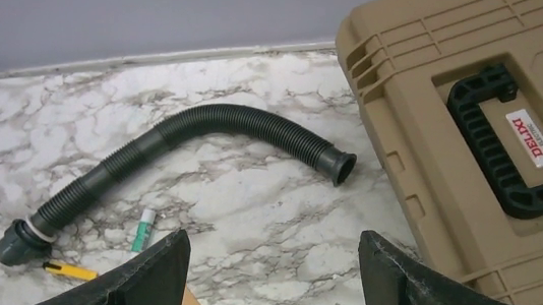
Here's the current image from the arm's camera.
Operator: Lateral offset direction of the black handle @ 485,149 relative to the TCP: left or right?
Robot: right
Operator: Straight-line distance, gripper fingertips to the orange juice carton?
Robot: This photo doesn't show any orange juice carton.
